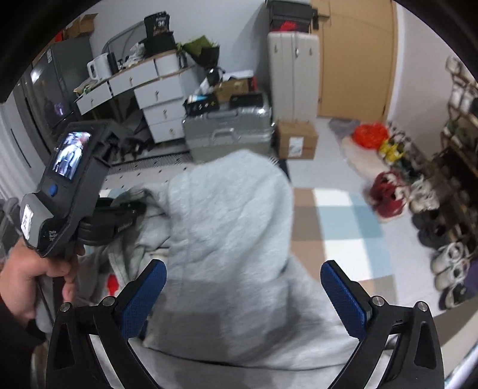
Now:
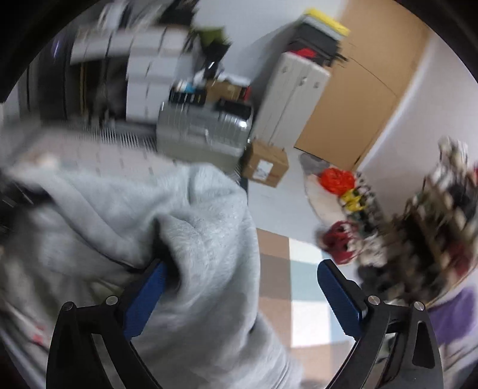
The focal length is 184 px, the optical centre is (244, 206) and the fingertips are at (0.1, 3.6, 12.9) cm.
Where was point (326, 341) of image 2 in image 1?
[367, 277]
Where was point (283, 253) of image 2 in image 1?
[309, 201]
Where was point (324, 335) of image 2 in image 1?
[365, 272]
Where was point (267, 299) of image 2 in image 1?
[300, 242]
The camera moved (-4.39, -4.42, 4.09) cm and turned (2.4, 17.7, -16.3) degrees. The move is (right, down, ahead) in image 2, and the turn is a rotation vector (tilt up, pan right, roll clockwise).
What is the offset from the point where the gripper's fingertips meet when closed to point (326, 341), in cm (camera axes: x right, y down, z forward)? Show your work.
Match in image 1: (367, 277)
Lens distortion: too large to triangulate
Estimated depth ≈ 17.5 cm
Right of the camera ≈ 10.8 cm
Down from the camera ≈ 17.6 cm
From the fingertips = (right, down, depth) − fingertips = (10.8, 17.6, 17.5) − (0.1, 3.6, 12.9) = (10.7, 14.0, 4.6) cm
If I closed now, would that point be between the fingertips? no
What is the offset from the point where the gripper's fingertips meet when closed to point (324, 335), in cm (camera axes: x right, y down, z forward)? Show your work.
Match in image 1: (365, 272)
Lens distortion: too large to triangulate
Estimated depth ≈ 18.0 cm
Right of the camera ≈ 10.5 cm
Down from the camera ≈ 16.9 cm
From the fingertips = (right, down, depth) − fingertips = (10.5, 16.9, 18.0) − (0.1, 3.6, 12.9) = (10.4, 13.3, 5.1) cm
If I closed now, would that point be between the fingertips? no
